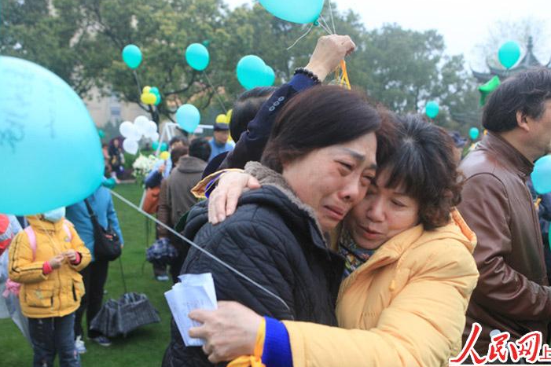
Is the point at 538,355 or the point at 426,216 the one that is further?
the point at 538,355

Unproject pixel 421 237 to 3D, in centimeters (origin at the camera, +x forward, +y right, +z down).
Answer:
(154, 46, 17)

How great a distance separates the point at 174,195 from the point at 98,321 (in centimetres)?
162

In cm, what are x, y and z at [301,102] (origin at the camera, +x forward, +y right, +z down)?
(139, 7, -23)

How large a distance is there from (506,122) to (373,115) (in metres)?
1.48

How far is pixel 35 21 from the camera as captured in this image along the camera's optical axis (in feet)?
81.9

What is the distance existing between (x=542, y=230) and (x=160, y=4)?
22.3 m

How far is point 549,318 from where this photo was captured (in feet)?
7.51

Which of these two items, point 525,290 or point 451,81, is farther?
point 451,81

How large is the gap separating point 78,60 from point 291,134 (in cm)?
2476

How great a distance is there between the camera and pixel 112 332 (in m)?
5.08

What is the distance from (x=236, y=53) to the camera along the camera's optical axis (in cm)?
2360

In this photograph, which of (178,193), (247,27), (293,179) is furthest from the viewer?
(247,27)

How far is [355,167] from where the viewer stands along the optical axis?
1364mm

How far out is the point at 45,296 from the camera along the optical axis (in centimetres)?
375

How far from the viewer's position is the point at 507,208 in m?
2.27

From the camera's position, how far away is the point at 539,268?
2358 millimetres

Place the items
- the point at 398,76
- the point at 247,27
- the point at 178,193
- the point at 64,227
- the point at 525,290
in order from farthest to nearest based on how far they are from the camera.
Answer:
the point at 398,76 → the point at 247,27 → the point at 178,193 → the point at 64,227 → the point at 525,290

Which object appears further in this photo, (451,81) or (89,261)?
(451,81)

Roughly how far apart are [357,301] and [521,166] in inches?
59.1

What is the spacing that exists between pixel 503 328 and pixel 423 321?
4.25ft

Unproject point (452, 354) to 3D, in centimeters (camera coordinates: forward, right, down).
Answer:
(170, 63, 61)

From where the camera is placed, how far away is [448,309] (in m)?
1.31
